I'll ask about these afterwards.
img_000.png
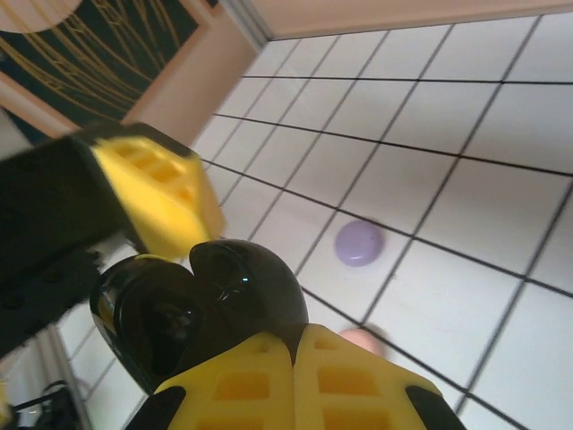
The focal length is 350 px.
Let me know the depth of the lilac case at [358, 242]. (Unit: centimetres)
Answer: 35.6 centimetres
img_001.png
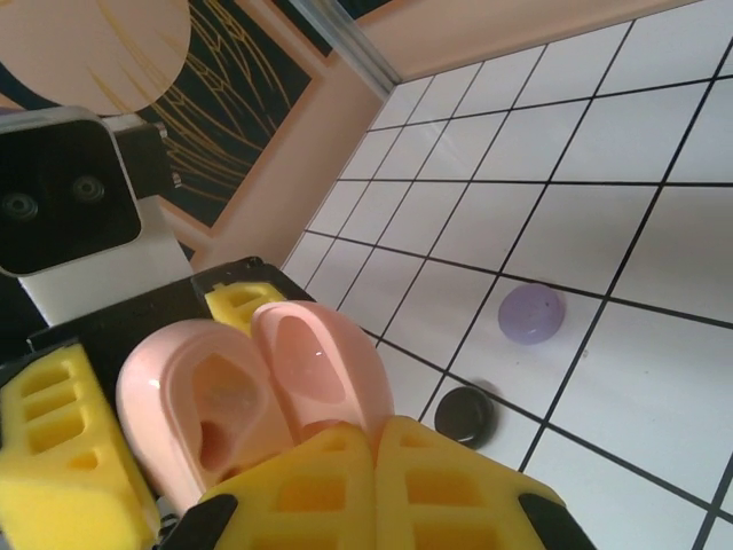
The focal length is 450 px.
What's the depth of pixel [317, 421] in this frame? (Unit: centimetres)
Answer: 8.7 centimetres
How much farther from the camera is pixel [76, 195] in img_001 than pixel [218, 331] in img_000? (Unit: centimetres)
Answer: 5.1 centimetres
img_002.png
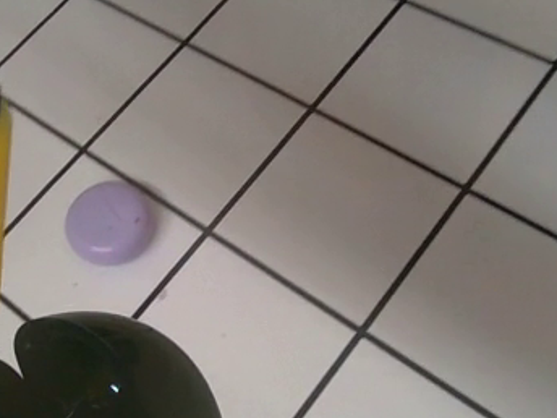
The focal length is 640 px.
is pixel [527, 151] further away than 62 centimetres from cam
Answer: no
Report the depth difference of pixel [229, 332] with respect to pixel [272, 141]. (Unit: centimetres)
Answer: -5.8 centimetres
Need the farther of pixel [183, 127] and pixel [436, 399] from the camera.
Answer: pixel [183, 127]
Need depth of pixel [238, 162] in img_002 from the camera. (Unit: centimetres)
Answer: 37.9 centimetres
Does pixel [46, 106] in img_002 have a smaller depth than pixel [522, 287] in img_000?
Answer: no
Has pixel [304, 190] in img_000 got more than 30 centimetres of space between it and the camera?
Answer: yes
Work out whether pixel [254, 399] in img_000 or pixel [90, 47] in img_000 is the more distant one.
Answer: pixel [90, 47] in img_000
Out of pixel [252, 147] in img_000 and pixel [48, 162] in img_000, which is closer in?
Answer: pixel [48, 162] in img_000
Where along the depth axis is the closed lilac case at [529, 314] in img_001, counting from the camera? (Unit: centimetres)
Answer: 34.0 centimetres
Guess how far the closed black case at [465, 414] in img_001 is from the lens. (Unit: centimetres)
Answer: 33.8 centimetres
